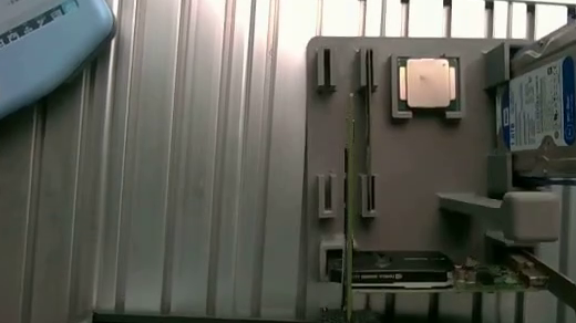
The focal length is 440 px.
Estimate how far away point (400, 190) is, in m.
0.382
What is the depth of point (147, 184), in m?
0.381
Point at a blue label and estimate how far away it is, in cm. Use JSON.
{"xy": [567, 65], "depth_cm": 27.8}
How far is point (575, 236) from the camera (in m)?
0.401
